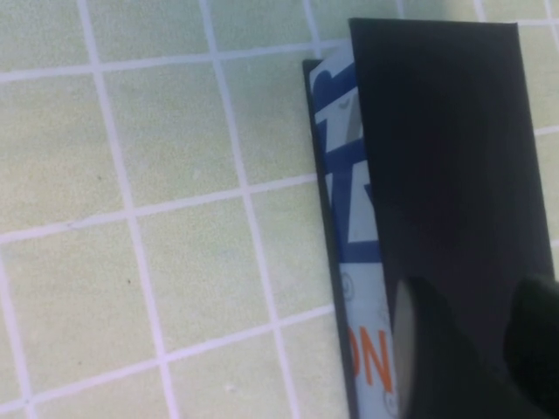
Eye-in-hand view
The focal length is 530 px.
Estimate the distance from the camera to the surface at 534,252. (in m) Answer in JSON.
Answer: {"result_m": 0.180}
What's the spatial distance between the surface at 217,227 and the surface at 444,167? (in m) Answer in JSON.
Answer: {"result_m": 0.078}
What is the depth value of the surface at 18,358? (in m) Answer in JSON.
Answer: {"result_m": 0.159}
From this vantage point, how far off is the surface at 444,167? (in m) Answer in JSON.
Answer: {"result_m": 0.171}
